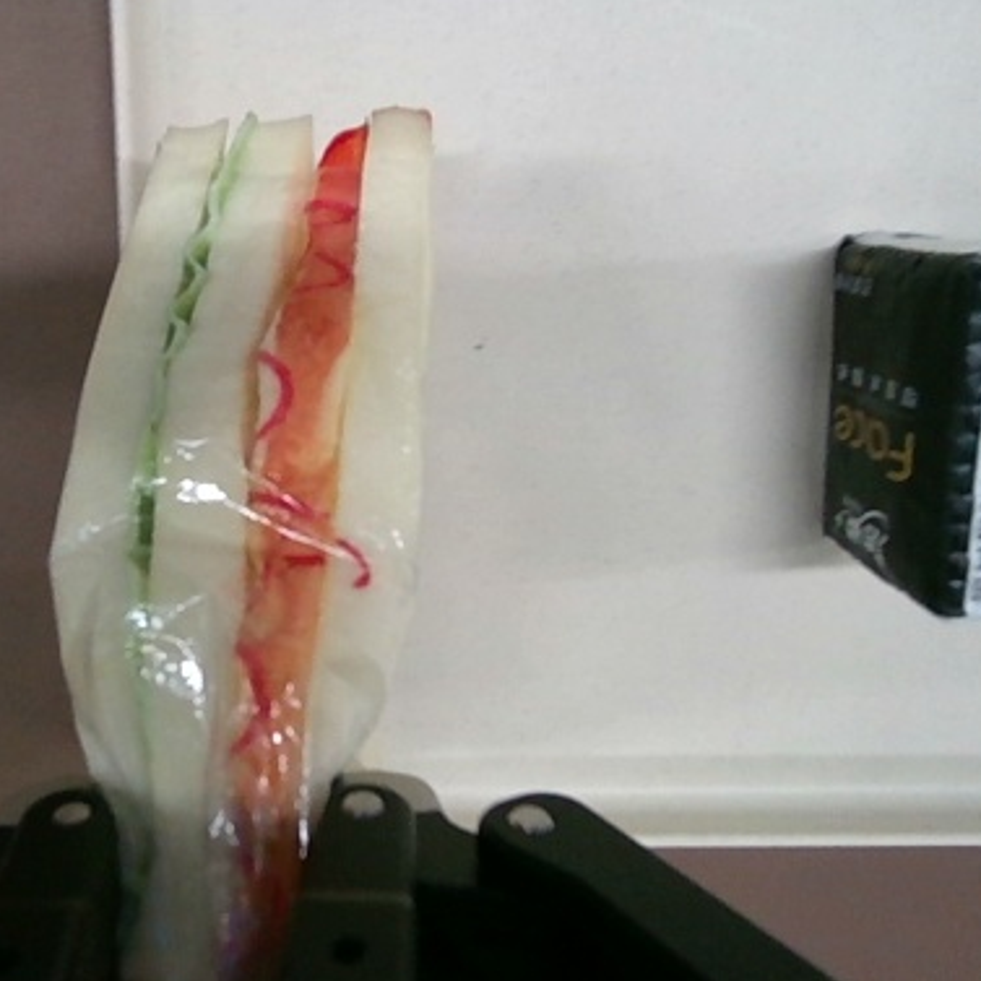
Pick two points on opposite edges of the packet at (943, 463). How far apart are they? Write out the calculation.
Physical size ≈ 7.3 cm
Edge pixels: (932, 611), (961, 246)
Size in pixels = √((961 - 932)² + (611 - 246)²) = 366 px
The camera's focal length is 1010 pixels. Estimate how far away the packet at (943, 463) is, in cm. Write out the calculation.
Distance from the camera = focal length × physical size / size in pixels = 1010 × 7.3 / 366 = 20.1 cm
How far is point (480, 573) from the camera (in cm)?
25.5
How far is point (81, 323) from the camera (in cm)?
24.4
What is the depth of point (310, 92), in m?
0.230
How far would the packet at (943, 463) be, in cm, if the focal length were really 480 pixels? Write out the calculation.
Distance from the camera = focal length × physical size / size in pixels = 480 × 7.3 / 366 = 9.6 cm
